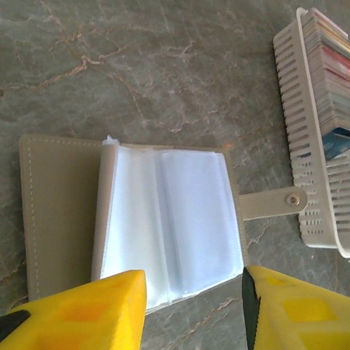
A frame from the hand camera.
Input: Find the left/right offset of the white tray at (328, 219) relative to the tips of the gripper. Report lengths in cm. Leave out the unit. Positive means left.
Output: -12.2
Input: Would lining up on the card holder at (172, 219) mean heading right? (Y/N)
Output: N.
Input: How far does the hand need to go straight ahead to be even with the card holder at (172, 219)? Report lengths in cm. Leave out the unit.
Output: 8.7
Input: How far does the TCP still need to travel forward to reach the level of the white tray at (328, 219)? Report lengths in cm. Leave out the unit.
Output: 15.0
